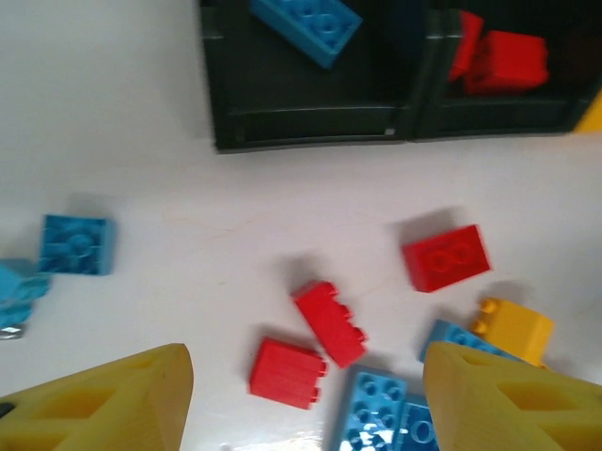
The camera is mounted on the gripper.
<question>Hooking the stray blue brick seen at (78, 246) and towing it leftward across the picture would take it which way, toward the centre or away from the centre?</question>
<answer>away from the centre</answer>
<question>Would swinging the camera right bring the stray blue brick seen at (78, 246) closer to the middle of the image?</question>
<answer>no</answer>
